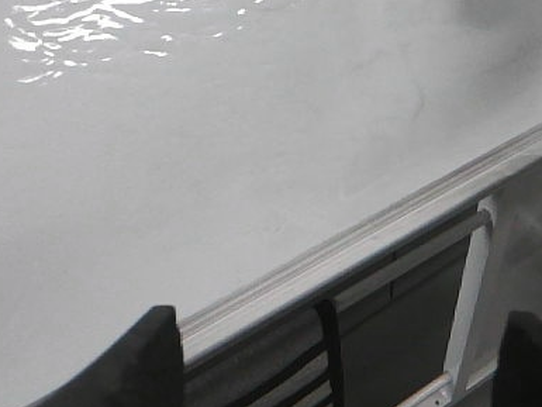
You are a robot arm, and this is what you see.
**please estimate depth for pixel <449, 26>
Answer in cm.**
Its depth is about 34.1 cm.

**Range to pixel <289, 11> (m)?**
Maybe 0.310 m.

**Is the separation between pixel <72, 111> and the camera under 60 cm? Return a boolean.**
true

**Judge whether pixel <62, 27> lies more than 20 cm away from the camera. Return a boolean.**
true

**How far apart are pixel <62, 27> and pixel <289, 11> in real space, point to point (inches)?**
About 3.8 in, straight-line.

